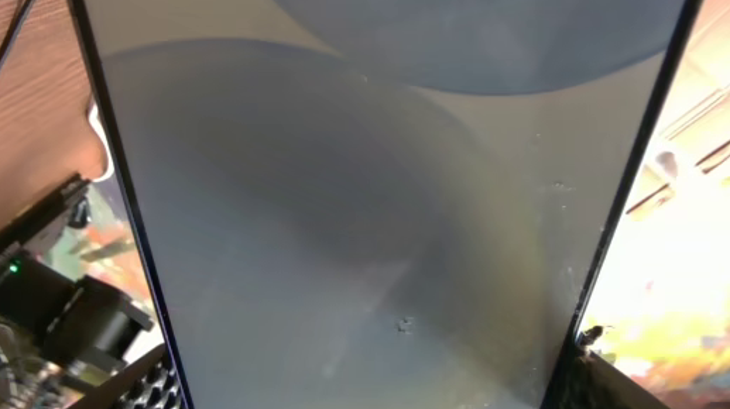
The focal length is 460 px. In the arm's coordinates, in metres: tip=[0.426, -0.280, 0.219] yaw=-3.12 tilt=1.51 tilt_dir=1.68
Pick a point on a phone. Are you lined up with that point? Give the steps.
Phone: at (379, 106)
Where the gripper would land if lowered straight down: (345, 367)
Offset right in the picture ≈ 0.048 m
Offset up in the picture ≈ 0.013 m
Picture right, in the arm's axes = (cos(yaw), sin(yaw)) = (cos(-3.12), sin(-3.12)) = (-1.000, -0.022)
Picture up, in the arm's axes = (-sin(yaw), cos(yaw)) = (0.022, -1.000)
Move = offset right * picture right + offset up * picture up = 0.048 * (-1.000, -0.022) + 0.013 * (0.022, -1.000) = (-0.048, -0.014) m
New position = tip + move = (0.426, -0.280) + (-0.048, -0.014) = (0.378, -0.294) m
Distance to move = sqrt((-0.048)^2 + (-0.014)^2) = 0.050 m
Lined up (within 0.02 m)? 0.050 >= 0.02, so no
